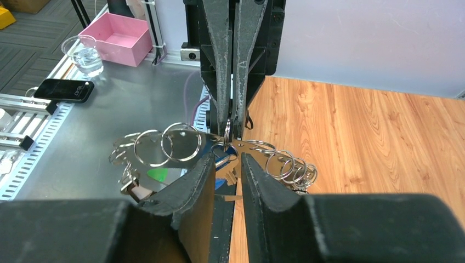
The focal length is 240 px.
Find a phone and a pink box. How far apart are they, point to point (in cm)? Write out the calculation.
Phone: at (68, 90), depth ≈ 65.3 cm
Pink box: at (120, 33), depth ≈ 81.1 cm
Gap across the image ≈ 23.7 cm
Depth gap = 81.1 - 65.3 = 15.8 cm
Straight-line distance = sqrt(gap across the image^2 + depth gap^2) = sqrt(23.7^2 + 15.8^2) = 28.5 cm
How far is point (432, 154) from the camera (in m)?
0.612
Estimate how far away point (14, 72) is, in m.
1.868
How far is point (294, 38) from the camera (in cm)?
68.4
